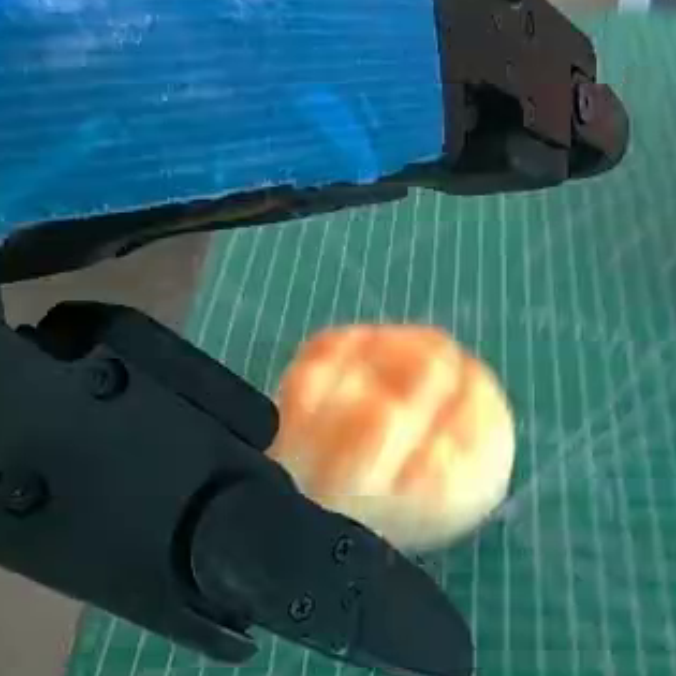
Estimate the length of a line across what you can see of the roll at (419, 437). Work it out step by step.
Physical span ≈ 7.7 cm
Opposite edges: (288, 364), (509, 488)
Span in the image = √((509 − 288)² + (488 − 364)²) = 253 px
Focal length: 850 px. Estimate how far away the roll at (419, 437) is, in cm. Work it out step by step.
Distance from the camera = focal length × physical span ÷ span in the image = 850 × 7.7 ÷ 253 = 25.9 cm
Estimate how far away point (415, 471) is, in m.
0.23
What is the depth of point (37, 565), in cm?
7.5
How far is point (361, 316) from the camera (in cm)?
34.2
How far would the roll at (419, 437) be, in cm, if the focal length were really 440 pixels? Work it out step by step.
Distance from the camera = focal length × physical span ÷ span in the image = 440 × 7.7 ÷ 253 = 13.4 cm
